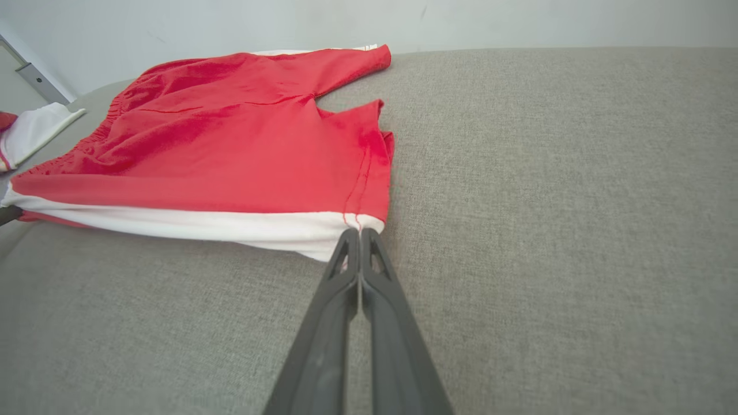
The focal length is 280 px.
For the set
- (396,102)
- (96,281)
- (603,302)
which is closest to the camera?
(603,302)

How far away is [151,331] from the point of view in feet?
0.489

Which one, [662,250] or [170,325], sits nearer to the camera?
[662,250]

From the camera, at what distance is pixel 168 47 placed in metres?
0.590

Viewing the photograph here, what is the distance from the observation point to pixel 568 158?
0.169 m

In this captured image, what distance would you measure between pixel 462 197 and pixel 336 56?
8.63 inches

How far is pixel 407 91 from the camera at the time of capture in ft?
0.805

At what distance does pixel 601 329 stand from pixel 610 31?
45.4cm

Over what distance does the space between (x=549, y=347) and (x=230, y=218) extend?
169 millimetres

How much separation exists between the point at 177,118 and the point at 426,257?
24.4 centimetres

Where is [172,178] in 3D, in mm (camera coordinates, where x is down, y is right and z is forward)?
(-19, -135, 194)

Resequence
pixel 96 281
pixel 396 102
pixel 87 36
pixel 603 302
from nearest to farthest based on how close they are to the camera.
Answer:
1. pixel 603 302
2. pixel 96 281
3. pixel 396 102
4. pixel 87 36

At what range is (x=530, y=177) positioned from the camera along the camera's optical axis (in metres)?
0.165

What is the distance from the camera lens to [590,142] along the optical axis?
17.5cm

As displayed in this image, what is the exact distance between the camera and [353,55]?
0.955 ft

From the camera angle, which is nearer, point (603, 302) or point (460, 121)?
point (603, 302)

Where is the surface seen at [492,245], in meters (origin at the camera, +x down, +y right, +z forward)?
(0.020, 0.063, 0.143)

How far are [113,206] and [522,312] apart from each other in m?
0.244

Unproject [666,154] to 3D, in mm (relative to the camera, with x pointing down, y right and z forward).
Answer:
(-31, 179, 161)

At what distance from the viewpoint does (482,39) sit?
1.387 feet

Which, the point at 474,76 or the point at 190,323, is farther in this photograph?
the point at 474,76

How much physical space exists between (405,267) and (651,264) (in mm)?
113

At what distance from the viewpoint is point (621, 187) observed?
15.1cm
